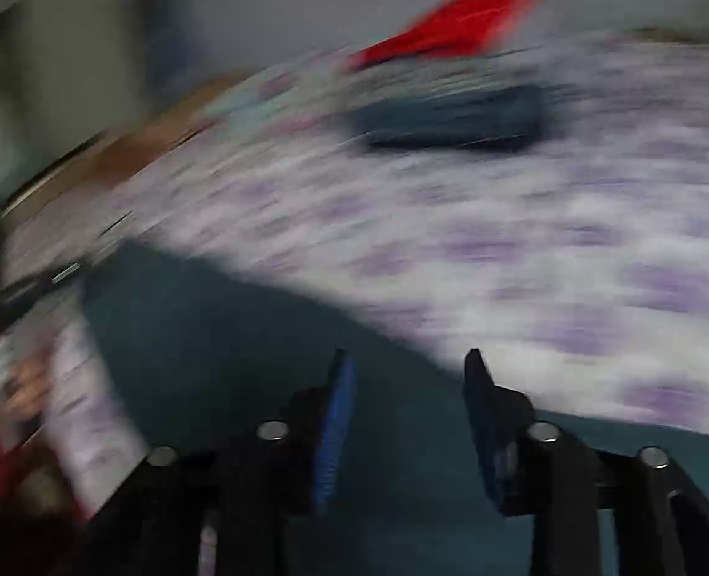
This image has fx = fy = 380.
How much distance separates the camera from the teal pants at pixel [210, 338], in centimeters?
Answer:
Looks like 26.4 cm.
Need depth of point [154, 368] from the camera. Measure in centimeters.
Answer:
The depth is 25.6 cm.
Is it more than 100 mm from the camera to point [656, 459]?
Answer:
No.
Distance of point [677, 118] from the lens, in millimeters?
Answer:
About 356 mm from the camera.
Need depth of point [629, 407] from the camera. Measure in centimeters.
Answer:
Point [629, 407] sits about 14.4 cm away.
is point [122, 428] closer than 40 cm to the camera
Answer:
Yes.
